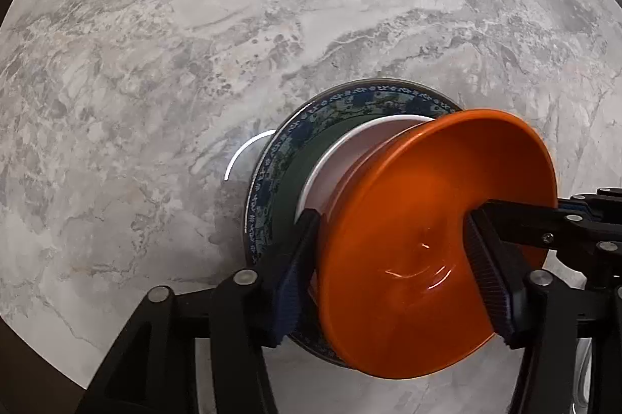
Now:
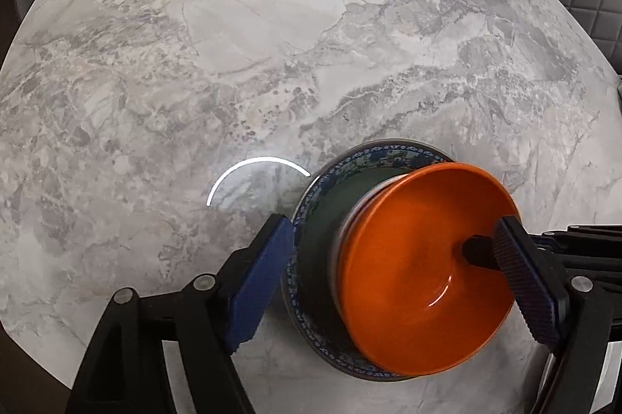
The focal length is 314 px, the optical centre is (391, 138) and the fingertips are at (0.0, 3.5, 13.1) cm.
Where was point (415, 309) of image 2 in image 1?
[412, 292]
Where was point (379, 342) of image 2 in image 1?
[364, 336]
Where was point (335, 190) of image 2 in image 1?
[313, 141]
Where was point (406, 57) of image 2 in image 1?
[404, 0]
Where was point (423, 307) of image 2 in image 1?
[422, 290]
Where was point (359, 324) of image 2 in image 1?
[339, 316]
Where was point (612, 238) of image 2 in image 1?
out of view
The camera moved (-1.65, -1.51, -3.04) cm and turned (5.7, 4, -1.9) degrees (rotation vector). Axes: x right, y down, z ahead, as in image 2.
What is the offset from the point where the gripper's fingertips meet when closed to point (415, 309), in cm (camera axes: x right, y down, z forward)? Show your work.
In image 1: (412, 292)
Lens distortion: noticeable, but triangulation still works here
Corrected for the turn = (412, 292) rotated by (-5.7, -4, 1.9) degrees = (385, 333)
Shift in x = 385 - 415 = -30 px
Pixels from centre = 385 - 391 = -6 px
Depth = (focal length * move right - pixels from centre * move ahead) / shift = (314 * (-1.65) - (-6) * (-3.04)) / (-30) = (-518.1 - 18.24) / (-30) = -536.34 / (-30) = 17.9 cm
Right of the camera ≈ 1.5 cm
Down from the camera ≈ 10.9 cm
Offset = (right, down, depth) - fingertips = (1.5, 10.9, 17.9) - (0.0, 3.5, 13.1) = (1.5, 7.4, 4.8) cm
Between the fingers? no
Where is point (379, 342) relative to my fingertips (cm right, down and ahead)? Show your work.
In image 1: (364, 336)
Lens distortion: noticeable, but triangulation still works here
Corrected for the turn = (364, 336) rotated by (-5.7, -4, 1.9) degrees = (331, 384)
Shift in x = 331 - 379 = -48 px
Pixels from centre = 331 - 391 = -60 px
Depth = (focal length * move right - pixels from centre * move ahead) / shift = (314 * (-1.65) - (-60) * (-3.04)) / (-48) = (-518.1 - 182.4) / (-48) = -700.5 / (-48) = 14.6 cm
Right of the camera ≈ -0.6 cm
Down from the camera ≈ 11.2 cm
Offset = (right, down, depth) - fingertips = (-0.6, 11.2, 14.6) - (0.0, 3.5, 13.1) = (-0.6, 7.7, 1.5) cm
Between the fingers? no
